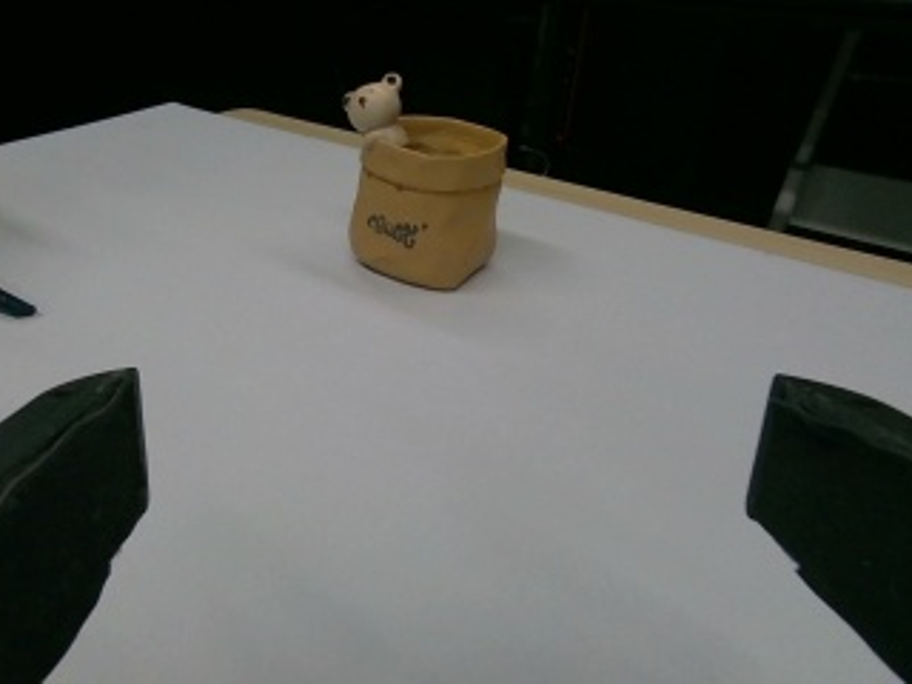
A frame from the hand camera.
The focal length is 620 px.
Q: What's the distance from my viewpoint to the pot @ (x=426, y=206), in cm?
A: Its depth is about 32.0 centimeters.
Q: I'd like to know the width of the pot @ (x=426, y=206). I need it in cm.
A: Probably around 7.5 centimeters.
